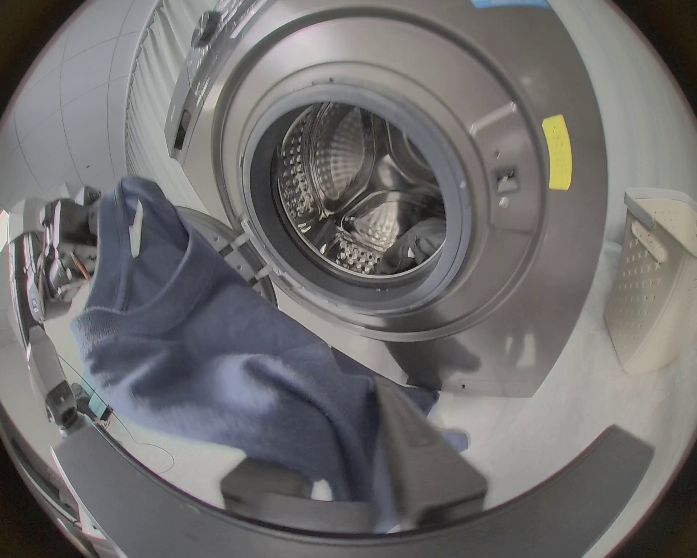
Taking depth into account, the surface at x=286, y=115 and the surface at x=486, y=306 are 31.5 cm apart.
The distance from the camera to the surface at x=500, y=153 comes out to 10.3 cm.
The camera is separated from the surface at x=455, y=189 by 13.7 cm.
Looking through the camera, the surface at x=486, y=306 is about 19.4 cm away.
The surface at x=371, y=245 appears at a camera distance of 59.5 cm.
